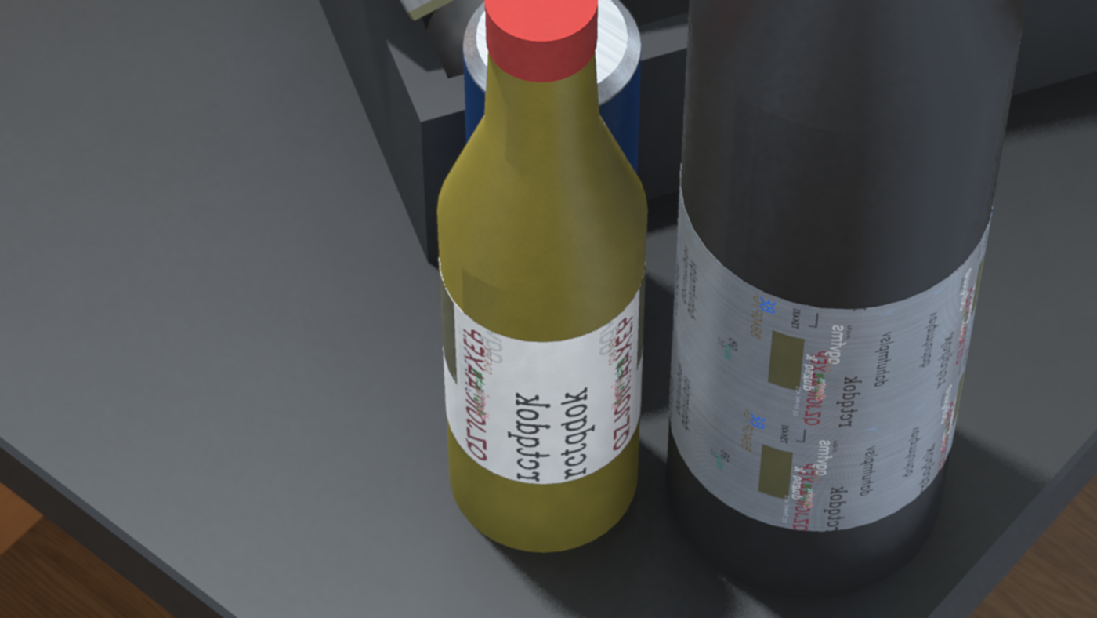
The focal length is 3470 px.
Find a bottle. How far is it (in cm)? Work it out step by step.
Position in the image: (542, 291)
Edges: (439, 276), (645, 276)
Span in pixels = 645 − 439 = 206 px
Physical span ≈ 5.9 cm
Distance from the camera = focal length × physical span ÷ span in pixels = 3470 × 5.9 ÷ 206 = 99.4 cm
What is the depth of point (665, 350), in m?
1.128
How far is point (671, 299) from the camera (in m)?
1.140
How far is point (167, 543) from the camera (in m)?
1.086
